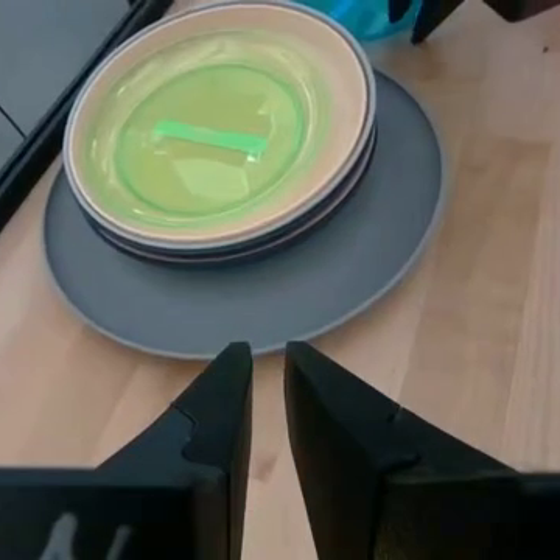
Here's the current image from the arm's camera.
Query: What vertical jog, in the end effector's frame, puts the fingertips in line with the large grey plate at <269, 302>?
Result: Down 5.1 centimetres.
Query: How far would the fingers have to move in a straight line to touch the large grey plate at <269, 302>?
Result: 17.5 centimetres.
